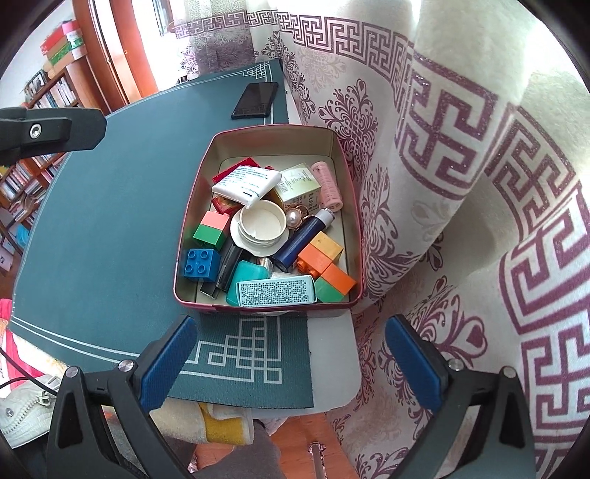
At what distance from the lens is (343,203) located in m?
0.273

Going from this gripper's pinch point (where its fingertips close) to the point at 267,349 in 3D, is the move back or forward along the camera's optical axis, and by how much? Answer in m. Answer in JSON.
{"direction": "forward", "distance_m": 0.084}

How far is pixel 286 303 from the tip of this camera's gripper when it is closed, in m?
0.054

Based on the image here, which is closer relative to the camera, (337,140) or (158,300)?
(158,300)

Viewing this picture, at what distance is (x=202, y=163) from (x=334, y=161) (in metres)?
0.184

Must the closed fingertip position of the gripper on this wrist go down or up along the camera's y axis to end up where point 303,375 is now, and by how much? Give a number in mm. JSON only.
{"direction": "down", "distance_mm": 84}

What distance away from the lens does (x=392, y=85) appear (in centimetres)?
12.8

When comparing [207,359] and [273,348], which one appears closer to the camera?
[207,359]

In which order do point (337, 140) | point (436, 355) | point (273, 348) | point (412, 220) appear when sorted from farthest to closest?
point (337, 140), point (273, 348), point (412, 220), point (436, 355)

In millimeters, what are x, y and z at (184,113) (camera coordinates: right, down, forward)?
(-253, -327, 418)

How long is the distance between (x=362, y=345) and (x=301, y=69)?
382 millimetres

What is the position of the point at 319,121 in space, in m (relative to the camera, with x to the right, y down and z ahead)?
(0.040, -0.186, 0.284)

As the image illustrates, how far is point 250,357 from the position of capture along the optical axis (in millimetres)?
204

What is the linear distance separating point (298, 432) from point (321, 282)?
871 mm

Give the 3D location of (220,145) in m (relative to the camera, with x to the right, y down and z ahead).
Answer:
(-0.104, -0.157, 0.296)

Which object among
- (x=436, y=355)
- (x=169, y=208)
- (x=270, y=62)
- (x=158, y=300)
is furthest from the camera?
(x=270, y=62)

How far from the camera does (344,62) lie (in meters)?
0.178

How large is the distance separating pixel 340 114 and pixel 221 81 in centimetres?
46.3

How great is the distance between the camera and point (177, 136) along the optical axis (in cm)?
37.8

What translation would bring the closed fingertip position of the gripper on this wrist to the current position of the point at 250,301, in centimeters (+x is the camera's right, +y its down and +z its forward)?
(-3.5, 0.5, 5.6)

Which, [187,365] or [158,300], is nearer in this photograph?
[187,365]

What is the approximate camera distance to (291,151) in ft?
1.065

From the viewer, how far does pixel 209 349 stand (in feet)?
0.651

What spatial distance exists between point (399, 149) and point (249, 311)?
165 millimetres

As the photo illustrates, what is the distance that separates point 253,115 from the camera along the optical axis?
14.95 inches

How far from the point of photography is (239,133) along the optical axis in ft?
0.944

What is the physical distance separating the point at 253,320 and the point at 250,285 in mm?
66
